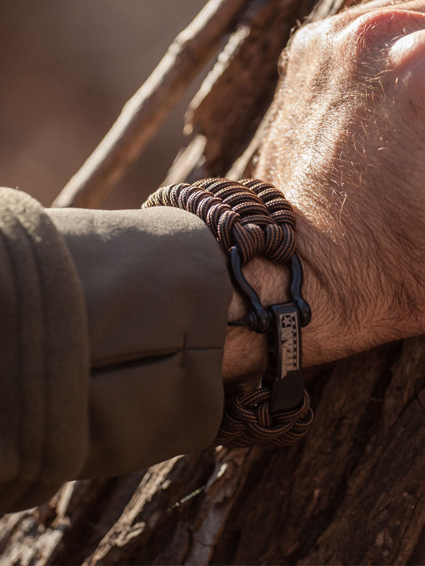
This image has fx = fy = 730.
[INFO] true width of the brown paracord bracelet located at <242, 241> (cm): 2
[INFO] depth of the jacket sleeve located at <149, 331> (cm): 20
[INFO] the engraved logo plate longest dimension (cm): 2
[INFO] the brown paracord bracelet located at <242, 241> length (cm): 8
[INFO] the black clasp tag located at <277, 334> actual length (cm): 5
